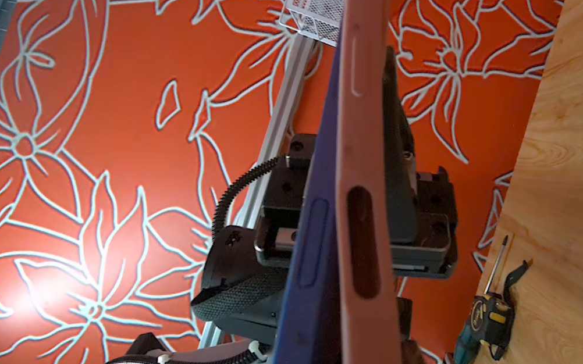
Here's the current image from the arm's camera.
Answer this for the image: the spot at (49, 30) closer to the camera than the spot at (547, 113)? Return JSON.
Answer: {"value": false}
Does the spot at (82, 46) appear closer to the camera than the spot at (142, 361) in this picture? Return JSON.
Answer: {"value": false}
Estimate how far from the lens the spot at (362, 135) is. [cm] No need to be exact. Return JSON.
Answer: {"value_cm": 8}
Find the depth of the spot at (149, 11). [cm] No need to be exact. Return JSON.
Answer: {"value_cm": 76}
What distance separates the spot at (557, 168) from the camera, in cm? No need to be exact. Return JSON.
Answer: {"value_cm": 47}
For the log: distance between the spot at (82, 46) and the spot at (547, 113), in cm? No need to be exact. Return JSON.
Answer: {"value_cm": 82}
